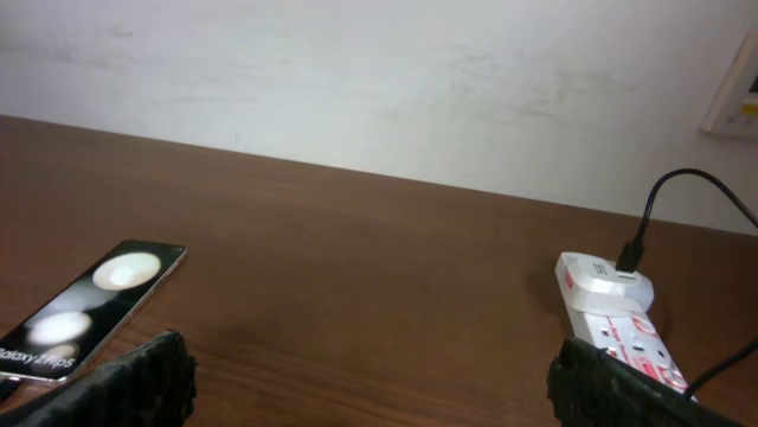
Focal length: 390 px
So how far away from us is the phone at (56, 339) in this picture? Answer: The camera is 28.9 centimeters from the phone at (56, 339).
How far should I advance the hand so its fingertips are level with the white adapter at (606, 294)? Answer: Looks like 19.9 centimeters.
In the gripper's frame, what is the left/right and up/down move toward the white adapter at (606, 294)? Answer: Aligning the claw with the white adapter at (606, 294) in the tool frame takes 19.8 centimeters right and 13.0 centimeters down.
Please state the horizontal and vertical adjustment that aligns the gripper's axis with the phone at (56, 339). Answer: To line the gripper up with the phone at (56, 339) in its own frame, it should move 24.4 centimeters left and 13.7 centimeters down.
